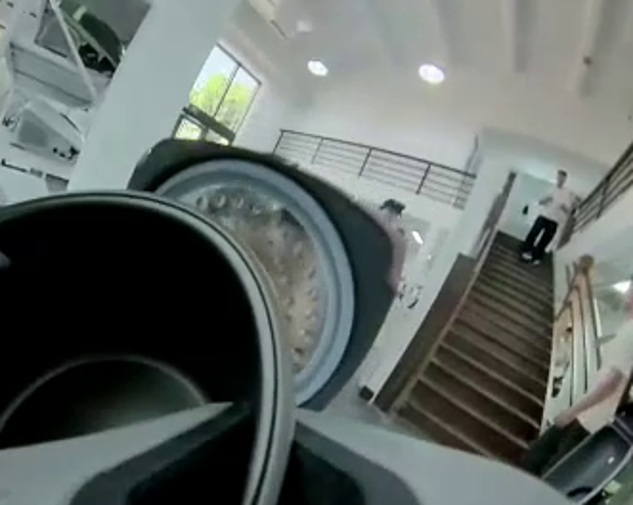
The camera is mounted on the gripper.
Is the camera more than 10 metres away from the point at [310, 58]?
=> No.
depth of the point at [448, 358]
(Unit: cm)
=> Somewhere near 258.7 centimetres.
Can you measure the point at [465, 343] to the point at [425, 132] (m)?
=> Approximately 4.815 metres.
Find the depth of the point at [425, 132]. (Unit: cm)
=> Approximately 600.6 centimetres.
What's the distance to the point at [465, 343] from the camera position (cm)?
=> Roughly 277.5 centimetres.
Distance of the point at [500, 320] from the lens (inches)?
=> The point at [500, 320] sits about 123.1 inches away.
